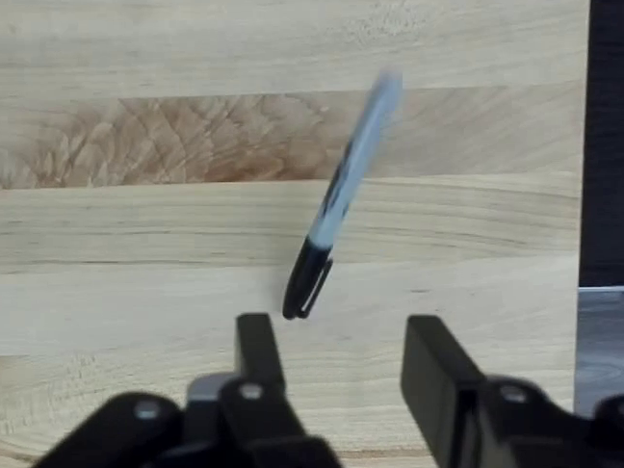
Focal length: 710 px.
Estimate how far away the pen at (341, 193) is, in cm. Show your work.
True span ≈ 13.0 cm
Edge pixels: (291, 319), (391, 73)
Apparent span = √((391 - 291)² + (319 - 73)²) = 266 px
Distance = focal length × true span / apparent span = 710 × 13.0 / 266 = 34.7 cm
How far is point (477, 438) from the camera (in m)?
0.127
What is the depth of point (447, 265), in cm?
35.8
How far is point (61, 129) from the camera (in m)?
0.347
